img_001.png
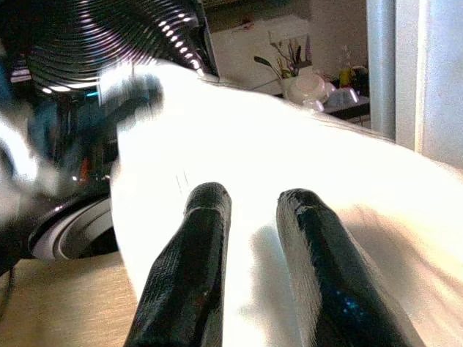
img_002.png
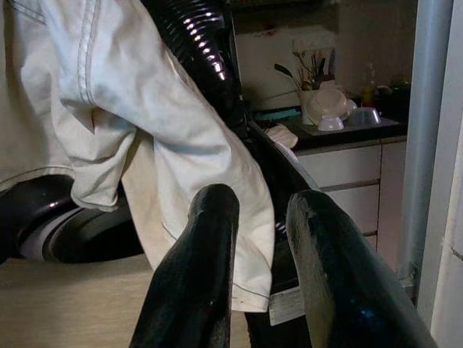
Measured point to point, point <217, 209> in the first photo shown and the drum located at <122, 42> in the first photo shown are 64cm apart.
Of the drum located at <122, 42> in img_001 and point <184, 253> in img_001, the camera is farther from the drum located at <122, 42> in img_001.
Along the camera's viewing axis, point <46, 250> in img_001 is 55cm out.
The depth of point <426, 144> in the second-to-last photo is 28cm.
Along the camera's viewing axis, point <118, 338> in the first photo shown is 40cm out.
